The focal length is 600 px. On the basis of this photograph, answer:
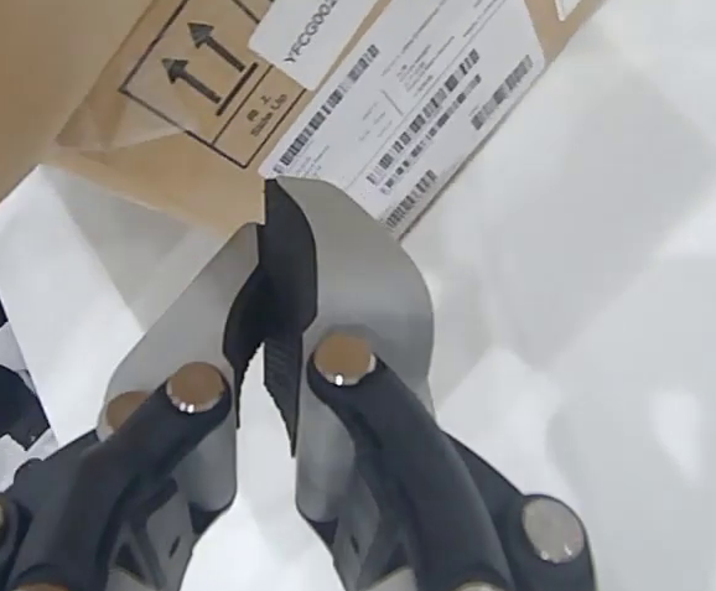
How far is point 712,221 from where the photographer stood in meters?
0.207

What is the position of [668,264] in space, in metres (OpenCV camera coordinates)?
(0.103, -0.009, 0.212)

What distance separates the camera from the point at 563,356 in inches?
8.78

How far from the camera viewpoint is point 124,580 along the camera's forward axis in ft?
0.214

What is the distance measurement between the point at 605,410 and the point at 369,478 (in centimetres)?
15.8

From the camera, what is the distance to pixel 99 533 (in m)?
0.067

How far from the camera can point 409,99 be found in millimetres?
195

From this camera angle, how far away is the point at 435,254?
250 millimetres

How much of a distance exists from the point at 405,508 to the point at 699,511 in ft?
0.538

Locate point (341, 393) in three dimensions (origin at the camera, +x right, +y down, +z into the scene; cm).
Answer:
(-0.3, 1.4, 8.3)

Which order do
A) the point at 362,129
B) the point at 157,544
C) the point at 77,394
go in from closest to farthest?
1. the point at 157,544
2. the point at 362,129
3. the point at 77,394

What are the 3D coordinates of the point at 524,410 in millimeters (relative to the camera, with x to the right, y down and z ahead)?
(57, 42, 226)

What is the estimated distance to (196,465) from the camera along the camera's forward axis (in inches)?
3.17

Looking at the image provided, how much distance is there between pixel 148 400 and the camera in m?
0.083

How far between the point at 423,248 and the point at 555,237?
0.052 metres

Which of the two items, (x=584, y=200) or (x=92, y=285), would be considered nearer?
(x=584, y=200)

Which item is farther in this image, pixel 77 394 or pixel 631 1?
pixel 77 394

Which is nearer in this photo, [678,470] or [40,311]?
[678,470]

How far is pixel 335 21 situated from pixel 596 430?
0.156 metres

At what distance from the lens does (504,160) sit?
242mm

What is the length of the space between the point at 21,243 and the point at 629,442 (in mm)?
356

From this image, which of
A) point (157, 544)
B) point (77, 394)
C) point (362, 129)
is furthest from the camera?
point (77, 394)
